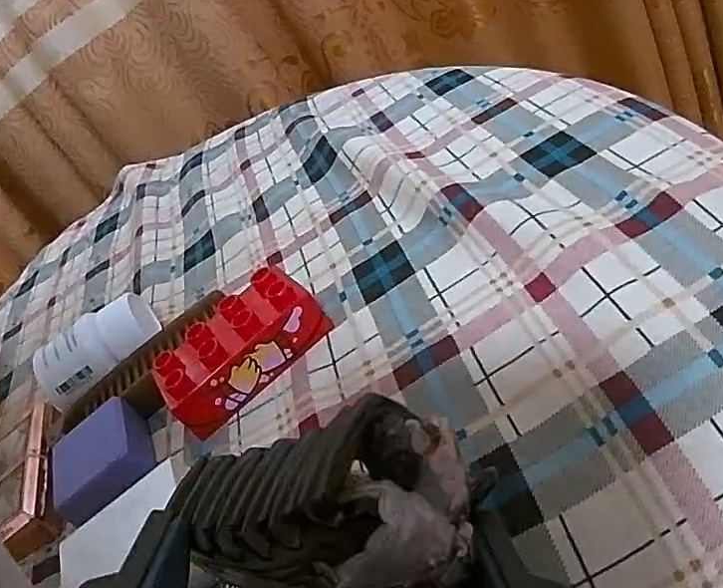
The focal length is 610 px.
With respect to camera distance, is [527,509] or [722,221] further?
[722,221]

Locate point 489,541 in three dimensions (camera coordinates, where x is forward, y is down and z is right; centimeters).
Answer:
(9.7, 4.2, 2.3)

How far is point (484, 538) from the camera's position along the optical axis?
0.323ft

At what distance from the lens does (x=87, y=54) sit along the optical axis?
0.516 m

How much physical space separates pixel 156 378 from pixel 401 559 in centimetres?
15.5

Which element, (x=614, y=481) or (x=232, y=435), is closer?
(x=614, y=481)

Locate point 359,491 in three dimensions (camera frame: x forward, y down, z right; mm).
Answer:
(87, 29, 0)

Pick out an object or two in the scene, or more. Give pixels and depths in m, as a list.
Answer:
- black comb (313, 487): 0.090 m

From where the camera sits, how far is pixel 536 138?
0.226m

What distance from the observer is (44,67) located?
514mm

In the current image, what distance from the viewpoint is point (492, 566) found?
0.092 m

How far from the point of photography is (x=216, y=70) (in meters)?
0.542

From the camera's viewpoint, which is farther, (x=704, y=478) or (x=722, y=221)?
(x=722, y=221)

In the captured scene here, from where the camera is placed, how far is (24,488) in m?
0.211

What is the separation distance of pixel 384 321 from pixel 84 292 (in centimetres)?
23.9

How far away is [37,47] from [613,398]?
58.7 centimetres

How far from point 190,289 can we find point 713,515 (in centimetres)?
25.0

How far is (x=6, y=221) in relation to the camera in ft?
1.942
